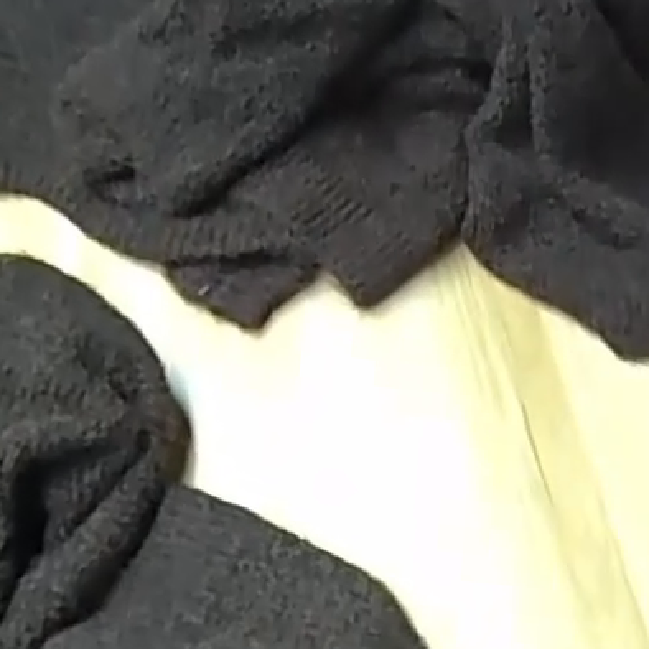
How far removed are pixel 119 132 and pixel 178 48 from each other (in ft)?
0.216

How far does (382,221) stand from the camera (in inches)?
24.31

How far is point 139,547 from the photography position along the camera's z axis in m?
0.536

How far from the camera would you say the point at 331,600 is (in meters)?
0.514

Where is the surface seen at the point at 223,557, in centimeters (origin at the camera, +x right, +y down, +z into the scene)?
(-5.3, 12.4, 53.6)

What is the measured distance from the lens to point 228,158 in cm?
62.8

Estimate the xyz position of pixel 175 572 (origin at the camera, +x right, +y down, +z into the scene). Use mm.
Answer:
(-78, 132, 536)

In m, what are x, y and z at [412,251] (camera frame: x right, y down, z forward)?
(0.057, -0.047, 0.615)

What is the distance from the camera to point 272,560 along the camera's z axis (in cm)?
53.2

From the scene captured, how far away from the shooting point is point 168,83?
0.624 metres

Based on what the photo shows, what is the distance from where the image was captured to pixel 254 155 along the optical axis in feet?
2.060

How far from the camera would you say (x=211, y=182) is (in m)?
0.634

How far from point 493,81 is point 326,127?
0.113 meters

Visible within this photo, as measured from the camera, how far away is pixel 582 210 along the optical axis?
0.604m
